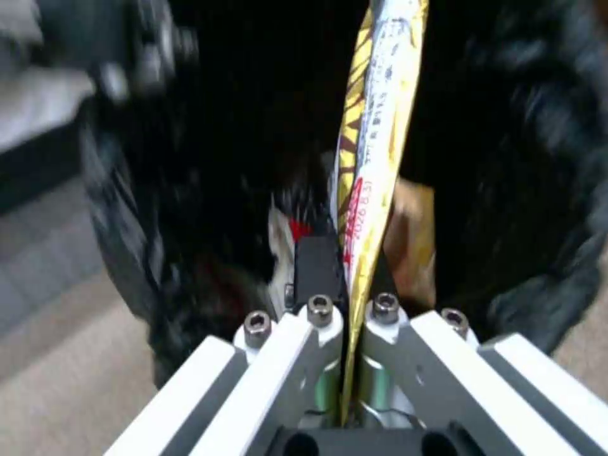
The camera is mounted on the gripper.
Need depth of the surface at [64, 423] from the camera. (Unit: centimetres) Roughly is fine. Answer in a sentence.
The camera is separated from the surface at [64, 423] by 49 cm.

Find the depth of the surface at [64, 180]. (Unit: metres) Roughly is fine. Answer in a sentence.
The depth of the surface at [64, 180] is 0.50 m.

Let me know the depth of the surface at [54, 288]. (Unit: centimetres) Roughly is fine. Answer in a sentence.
The range from the camera to the surface at [54, 288] is 59 cm.

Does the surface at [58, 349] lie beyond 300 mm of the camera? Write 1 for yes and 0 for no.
1

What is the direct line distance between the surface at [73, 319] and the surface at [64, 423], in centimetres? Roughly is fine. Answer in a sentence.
The Euclidean distance from the surface at [73, 319] to the surface at [64, 423] measures 18 cm.

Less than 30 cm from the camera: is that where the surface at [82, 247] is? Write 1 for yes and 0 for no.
0

